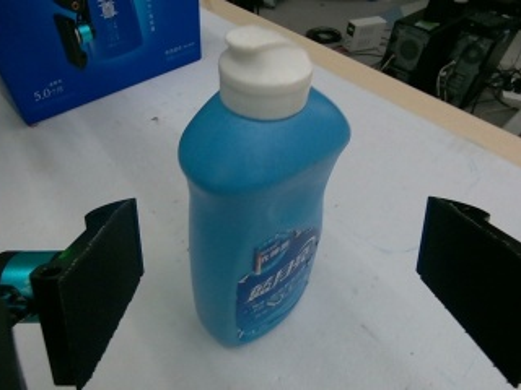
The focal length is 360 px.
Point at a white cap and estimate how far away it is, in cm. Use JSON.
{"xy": [264, 64], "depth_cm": 11.1}
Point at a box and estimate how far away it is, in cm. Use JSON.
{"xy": [69, 51], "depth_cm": 28.9}
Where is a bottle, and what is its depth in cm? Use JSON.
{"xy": [264, 138], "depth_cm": 12.1}
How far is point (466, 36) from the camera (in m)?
1.558
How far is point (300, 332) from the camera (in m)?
0.252
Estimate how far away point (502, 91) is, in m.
1.788
